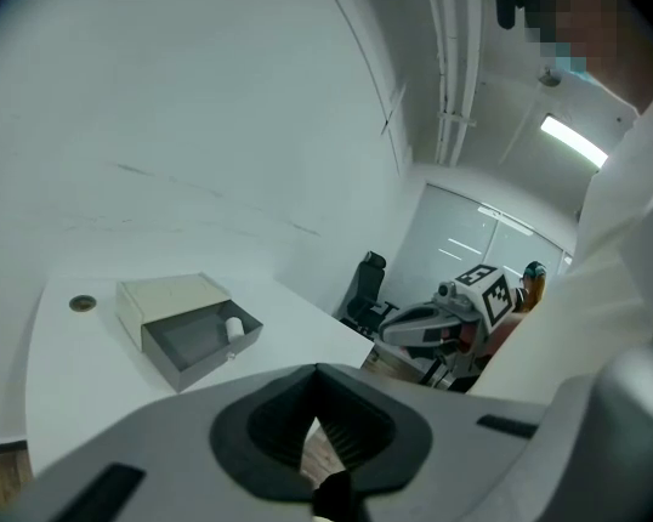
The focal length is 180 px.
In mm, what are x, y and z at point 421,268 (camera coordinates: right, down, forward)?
(1196, 85, 2174)

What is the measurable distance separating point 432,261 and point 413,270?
0.266m

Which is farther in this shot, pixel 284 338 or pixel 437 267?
pixel 437 267

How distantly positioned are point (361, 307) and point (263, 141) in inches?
66.69

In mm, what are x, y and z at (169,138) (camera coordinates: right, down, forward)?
(-359, -297, 303)

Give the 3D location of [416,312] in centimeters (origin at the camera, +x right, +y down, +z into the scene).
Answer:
(13.8, 7.6, 25.7)

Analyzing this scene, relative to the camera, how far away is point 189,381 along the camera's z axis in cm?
20.0

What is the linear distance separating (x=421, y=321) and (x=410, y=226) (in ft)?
7.625

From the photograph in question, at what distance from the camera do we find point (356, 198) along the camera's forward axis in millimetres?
1227

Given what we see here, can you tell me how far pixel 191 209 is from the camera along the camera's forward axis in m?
0.427

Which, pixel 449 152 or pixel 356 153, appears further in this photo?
pixel 449 152

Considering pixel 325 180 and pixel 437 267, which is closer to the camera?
pixel 325 180

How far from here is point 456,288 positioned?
0.805ft

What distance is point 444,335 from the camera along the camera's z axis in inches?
8.23

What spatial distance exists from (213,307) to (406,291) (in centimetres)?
224.8

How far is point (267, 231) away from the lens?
0.714m

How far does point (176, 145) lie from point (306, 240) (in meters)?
0.706

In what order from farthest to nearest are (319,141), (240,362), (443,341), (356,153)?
1. (356,153)
2. (319,141)
3. (240,362)
4. (443,341)

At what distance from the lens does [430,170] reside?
217.2cm

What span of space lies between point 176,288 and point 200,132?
39.4 centimetres

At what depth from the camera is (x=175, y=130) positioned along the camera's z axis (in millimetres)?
305

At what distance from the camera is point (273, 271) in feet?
2.743

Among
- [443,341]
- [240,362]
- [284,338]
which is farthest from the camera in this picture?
[284,338]
